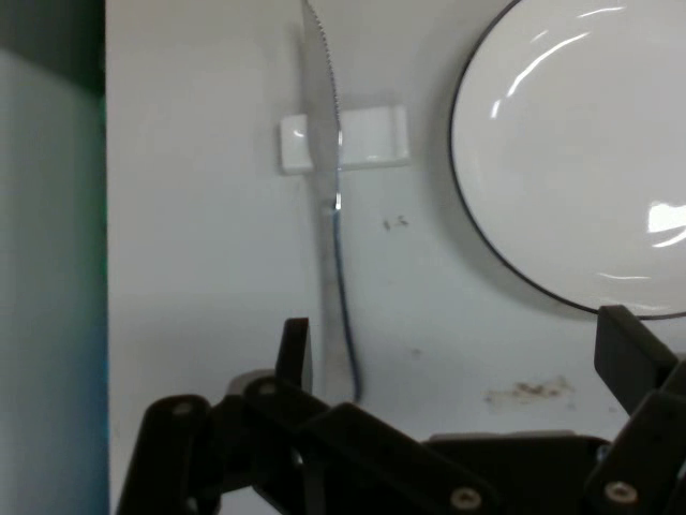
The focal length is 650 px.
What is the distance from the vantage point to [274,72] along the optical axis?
1.280 feet

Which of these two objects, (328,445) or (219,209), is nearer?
(328,445)

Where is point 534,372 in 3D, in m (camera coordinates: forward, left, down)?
(0.351, -0.103, 0.063)

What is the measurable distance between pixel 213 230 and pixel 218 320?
5.4cm

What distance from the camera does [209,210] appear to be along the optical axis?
39.0 cm

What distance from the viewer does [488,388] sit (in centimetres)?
35.5

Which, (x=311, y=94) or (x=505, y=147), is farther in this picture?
(x=311, y=94)

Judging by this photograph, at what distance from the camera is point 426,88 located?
0.372 meters

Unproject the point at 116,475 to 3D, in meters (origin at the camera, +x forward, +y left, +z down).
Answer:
(0.394, 0.137, 0.132)

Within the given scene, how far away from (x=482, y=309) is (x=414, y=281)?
40mm

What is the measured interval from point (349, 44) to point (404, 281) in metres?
0.143

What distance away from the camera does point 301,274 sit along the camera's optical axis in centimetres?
37.6

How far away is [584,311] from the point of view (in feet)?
1.143

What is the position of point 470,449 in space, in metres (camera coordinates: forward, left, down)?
(0.113, -0.022, 0.033)

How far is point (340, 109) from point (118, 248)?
0.525 ft

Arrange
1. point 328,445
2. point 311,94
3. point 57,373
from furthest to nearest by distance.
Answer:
point 57,373
point 311,94
point 328,445

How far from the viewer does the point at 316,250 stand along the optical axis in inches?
14.78

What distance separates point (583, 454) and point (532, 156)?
0.861ft

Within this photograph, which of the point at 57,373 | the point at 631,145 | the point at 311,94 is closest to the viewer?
the point at 631,145

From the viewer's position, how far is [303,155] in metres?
0.366

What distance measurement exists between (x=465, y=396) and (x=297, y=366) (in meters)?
0.224

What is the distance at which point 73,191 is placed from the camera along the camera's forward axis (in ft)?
1.624

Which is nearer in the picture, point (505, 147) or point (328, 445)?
point (328, 445)
